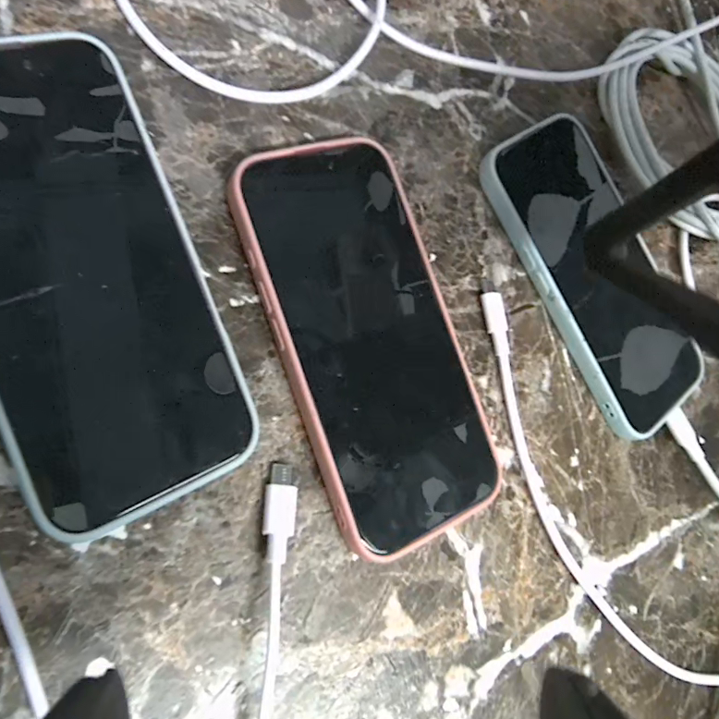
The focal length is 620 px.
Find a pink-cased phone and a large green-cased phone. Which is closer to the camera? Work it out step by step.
Pink-cased phone: pixel (363, 345), depth ≈ 24.2 cm
Large green-cased phone: pixel (67, 282), depth ≈ 19.9 cm
Depths: 19.9 < 24.2
Closer to the camera: large green-cased phone
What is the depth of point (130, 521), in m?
0.198
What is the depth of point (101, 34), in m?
0.231
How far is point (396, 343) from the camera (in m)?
0.247
